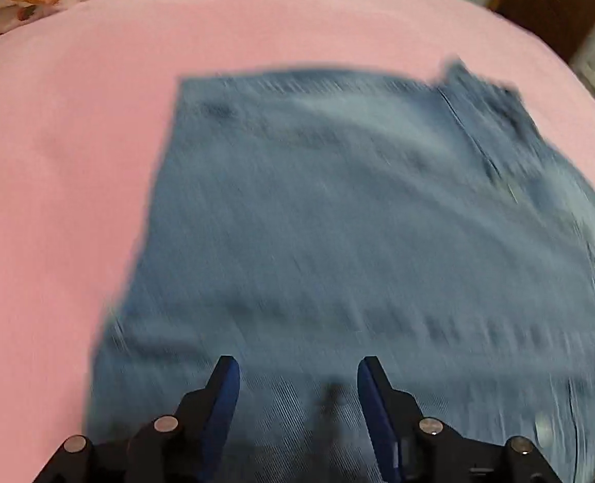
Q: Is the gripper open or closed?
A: It is open.
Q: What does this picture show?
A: A blue denim garment lies on a pink surface, with two dark gripper fingers at the bottom of the view.
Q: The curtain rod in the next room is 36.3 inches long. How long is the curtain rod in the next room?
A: The curtain rod in the next room is 36.3 inches long.
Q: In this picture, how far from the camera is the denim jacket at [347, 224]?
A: Roughly 15.2 cm
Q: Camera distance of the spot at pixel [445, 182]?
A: Roughly 17.8 cm
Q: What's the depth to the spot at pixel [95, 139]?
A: Roughly 16.8 cm
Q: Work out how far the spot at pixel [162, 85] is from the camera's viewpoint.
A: Roughly 20.2 cm
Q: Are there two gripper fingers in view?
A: Yes, two gripper fingers are in view.
